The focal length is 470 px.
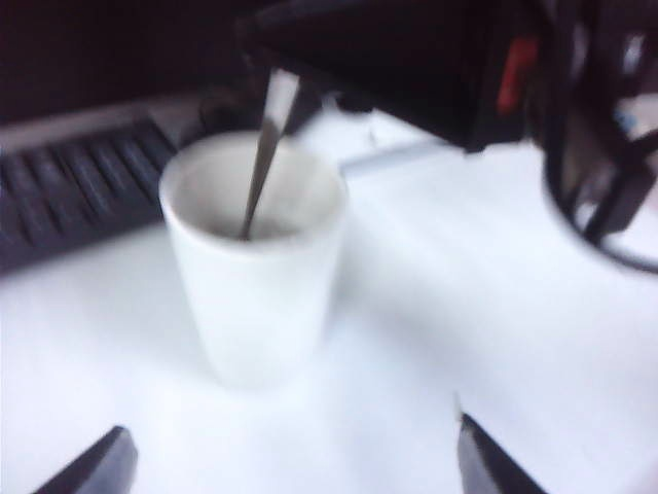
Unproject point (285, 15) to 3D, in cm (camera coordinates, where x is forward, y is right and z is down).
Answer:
(14.4, -1.6, -7.1)

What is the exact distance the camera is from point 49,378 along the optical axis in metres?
0.265

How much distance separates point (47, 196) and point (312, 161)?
0.211m

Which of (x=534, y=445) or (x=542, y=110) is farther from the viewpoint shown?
(x=534, y=445)

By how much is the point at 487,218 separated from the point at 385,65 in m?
0.283

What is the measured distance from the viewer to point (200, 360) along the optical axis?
0.282 m

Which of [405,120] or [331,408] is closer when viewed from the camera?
[405,120]

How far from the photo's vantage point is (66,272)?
0.320 meters

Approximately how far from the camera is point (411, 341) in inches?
12.03

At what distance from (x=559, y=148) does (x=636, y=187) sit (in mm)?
21

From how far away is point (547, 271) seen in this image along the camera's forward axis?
0.364 metres

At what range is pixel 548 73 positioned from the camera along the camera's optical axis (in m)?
0.118

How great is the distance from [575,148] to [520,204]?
335mm

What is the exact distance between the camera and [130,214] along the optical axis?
1.085 ft

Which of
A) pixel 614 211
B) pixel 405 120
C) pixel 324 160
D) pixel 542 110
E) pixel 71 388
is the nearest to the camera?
pixel 614 211

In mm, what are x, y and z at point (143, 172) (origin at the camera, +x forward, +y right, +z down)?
(354, -147, -57)

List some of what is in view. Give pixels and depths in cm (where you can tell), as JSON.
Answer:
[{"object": "cup", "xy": [252, 268], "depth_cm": 18.6}, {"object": "spoon", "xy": [262, 154]}]

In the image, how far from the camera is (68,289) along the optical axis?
309 mm
